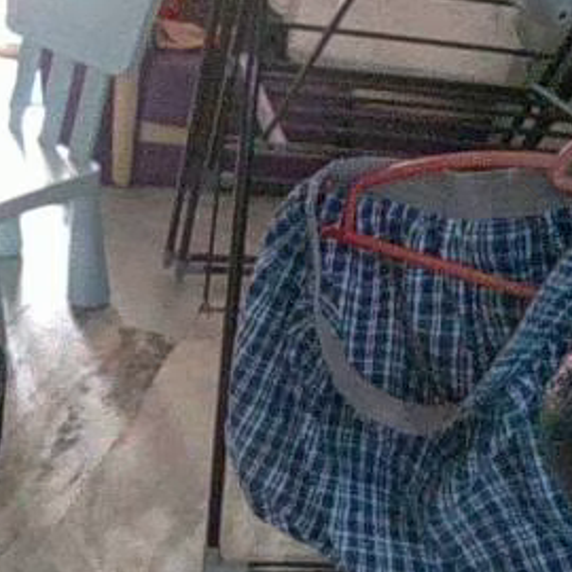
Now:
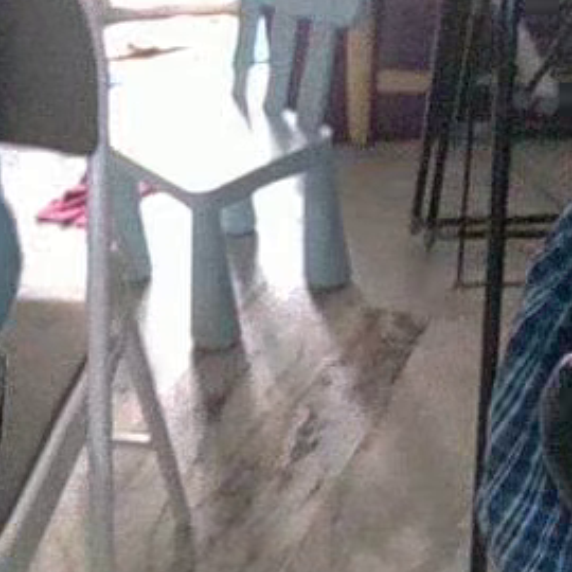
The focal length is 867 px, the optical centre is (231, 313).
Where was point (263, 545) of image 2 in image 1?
[25, 526]
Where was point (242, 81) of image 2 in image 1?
[18, 117]
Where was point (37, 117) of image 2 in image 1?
out of view
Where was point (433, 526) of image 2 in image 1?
[177, 507]
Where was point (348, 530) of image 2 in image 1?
[103, 512]
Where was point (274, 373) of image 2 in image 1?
[37, 380]
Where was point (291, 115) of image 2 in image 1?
[64, 149]
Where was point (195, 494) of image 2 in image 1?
out of view
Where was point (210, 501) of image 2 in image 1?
out of view
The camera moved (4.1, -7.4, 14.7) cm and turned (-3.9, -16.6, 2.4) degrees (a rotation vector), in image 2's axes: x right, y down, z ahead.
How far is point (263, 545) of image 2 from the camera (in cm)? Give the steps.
Same point in image 1: (25, 526)
Lens distortion: small
Without the rotation = (25, 526) rotated by (3.9, 16.6, -2.4) degrees = (289, 463)
Shift in y = 463 − 545 = -82 px
Pixels from centre = 463 − 313 = 150 px
Depth = (focal length × move down − pixels from centre × move ahead) / shift = (867 × (-7.4) − 150 × 14.7) / (-82) = (-6415.8 − 2205) / (-82) = -8620.8 / (-82) = 105.1 cm
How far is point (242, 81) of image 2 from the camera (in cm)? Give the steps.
Same point in image 1: (18, 117)
Lens distortion: small
Without the rotation = (18, 117) rotated by (3.9, 16.6, -2.4) degrees = (263, 64)
Shift in x = 263 − 242 = 21 px
Pixels from centre = 263 − 231 = 32 px
Depth = (focal length × move right − pixels from centre × move ahead) / shift = (867 × 4.1 − 32 × 14.7) / 21 = (3554.7 − 470.4) / 21 = 3084.3 / 21 = 146.9 cm
